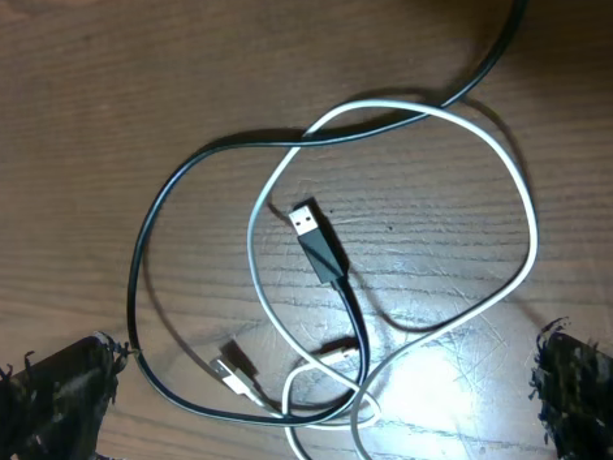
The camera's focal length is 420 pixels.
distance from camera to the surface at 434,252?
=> 19.5 cm.
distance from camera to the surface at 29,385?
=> 7.0 cm.
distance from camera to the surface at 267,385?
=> 24.3 cm.
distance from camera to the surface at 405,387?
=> 21.7 cm.
